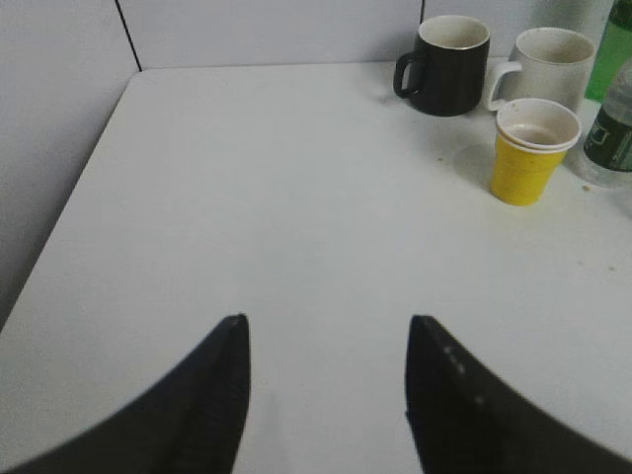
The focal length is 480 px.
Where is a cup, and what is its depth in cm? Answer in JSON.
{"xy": [530, 150], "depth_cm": 42.6}
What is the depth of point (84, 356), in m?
0.384
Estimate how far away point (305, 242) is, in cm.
45.8
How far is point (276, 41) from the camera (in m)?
0.657
